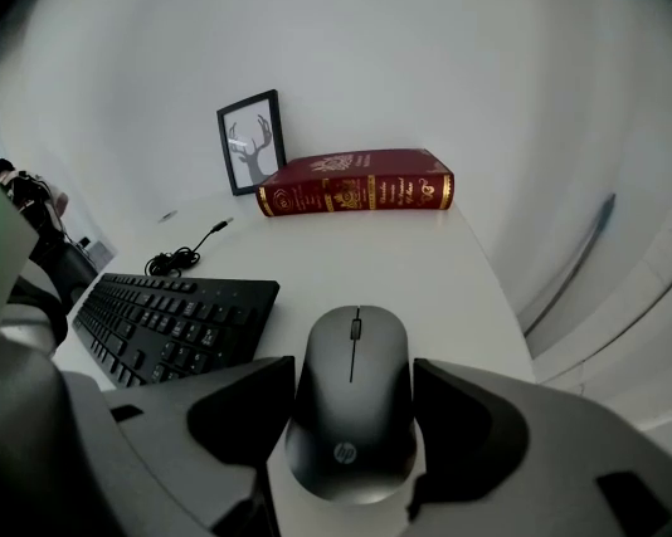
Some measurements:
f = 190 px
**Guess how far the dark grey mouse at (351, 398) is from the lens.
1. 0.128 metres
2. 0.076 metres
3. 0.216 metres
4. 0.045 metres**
2

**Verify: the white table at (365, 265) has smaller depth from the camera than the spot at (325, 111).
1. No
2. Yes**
2

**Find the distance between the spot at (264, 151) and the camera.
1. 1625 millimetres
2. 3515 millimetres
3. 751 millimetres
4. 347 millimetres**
4

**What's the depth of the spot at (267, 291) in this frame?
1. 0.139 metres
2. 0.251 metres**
1

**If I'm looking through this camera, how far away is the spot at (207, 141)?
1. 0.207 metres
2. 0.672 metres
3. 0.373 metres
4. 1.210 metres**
3

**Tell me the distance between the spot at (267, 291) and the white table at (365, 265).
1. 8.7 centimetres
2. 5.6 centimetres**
1

